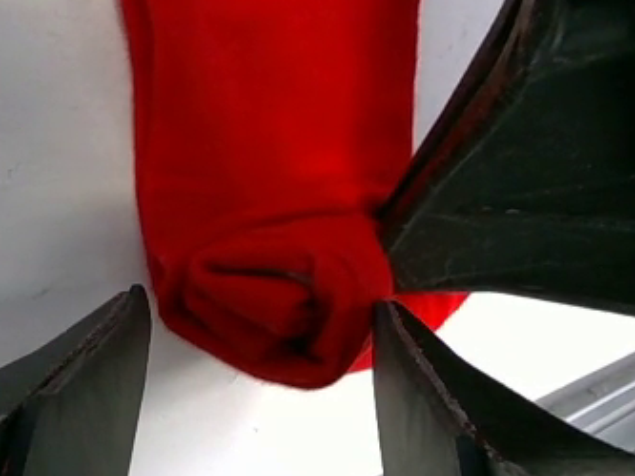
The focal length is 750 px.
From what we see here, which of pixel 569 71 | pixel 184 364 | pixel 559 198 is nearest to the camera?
pixel 569 71

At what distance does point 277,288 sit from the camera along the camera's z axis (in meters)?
0.153

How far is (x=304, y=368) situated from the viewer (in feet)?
0.516

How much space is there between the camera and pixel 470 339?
0.838ft

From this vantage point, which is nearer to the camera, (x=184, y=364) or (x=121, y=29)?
(x=121, y=29)

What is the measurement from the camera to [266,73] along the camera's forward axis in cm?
16.2

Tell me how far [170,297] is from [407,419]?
0.067 meters

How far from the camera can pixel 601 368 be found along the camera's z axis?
1.081 feet

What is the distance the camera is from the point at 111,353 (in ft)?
0.384

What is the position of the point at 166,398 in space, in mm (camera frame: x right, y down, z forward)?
(-36, 38, 177)

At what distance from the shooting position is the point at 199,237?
0.160m

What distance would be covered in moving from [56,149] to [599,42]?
0.319 ft

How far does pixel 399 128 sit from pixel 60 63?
8.7 centimetres

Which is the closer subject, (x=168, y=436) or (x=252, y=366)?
(x=252, y=366)

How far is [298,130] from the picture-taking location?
0.563 feet

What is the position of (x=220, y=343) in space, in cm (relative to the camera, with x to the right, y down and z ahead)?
(-2.1, 2.3, 15.9)

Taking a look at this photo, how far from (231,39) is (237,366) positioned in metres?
0.069

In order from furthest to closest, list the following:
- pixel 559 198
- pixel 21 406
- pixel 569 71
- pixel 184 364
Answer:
pixel 184 364 > pixel 559 198 > pixel 569 71 > pixel 21 406

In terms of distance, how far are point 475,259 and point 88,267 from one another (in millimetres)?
82

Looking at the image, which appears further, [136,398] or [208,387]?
[208,387]

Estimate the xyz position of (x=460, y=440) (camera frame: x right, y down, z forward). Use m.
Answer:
(0.015, 0.022, 0.080)

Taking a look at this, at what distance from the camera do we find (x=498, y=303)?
0.853 feet
